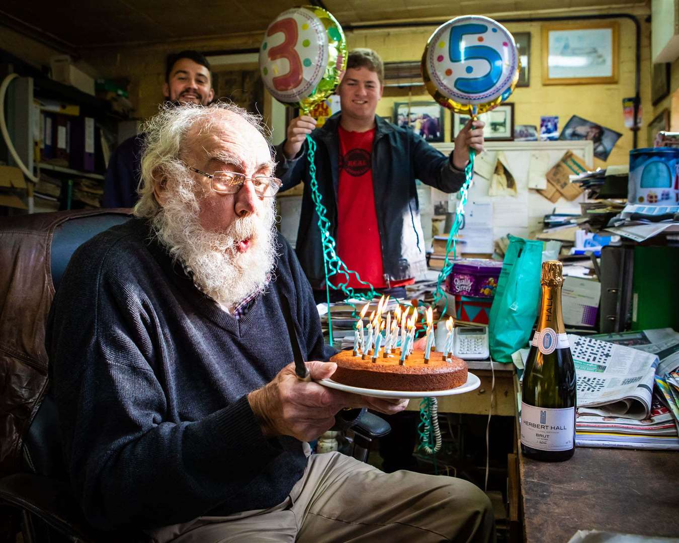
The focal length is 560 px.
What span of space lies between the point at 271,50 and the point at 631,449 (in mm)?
1916

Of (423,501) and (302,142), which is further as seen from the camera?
(302,142)

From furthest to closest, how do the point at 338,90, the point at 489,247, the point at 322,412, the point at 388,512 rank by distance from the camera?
the point at 489,247 > the point at 338,90 > the point at 388,512 > the point at 322,412

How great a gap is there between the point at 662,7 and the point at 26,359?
4164mm

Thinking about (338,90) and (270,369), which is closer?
(270,369)

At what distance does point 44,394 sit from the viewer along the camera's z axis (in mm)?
1208

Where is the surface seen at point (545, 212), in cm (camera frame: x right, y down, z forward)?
(157, -45, 429)

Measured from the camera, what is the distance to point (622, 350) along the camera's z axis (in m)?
1.46

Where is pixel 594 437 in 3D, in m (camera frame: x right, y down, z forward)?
(0.50, 0.33, 1.12)

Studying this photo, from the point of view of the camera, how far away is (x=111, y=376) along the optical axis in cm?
100

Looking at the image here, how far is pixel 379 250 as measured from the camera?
2.68m

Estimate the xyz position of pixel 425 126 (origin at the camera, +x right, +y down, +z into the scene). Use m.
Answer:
(0.70, -1.19, 4.64)

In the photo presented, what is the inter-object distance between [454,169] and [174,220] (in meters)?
1.49

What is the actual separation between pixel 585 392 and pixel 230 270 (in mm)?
860

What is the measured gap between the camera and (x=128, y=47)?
530 cm

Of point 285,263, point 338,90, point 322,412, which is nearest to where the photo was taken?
point 322,412

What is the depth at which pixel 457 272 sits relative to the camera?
2.06 m

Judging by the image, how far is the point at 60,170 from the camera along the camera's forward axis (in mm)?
4430

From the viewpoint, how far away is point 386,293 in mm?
2582

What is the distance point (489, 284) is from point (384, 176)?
909 millimetres

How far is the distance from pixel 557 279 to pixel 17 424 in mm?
1120

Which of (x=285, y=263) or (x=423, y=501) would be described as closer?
(x=423, y=501)

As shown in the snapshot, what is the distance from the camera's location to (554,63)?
14.6 feet
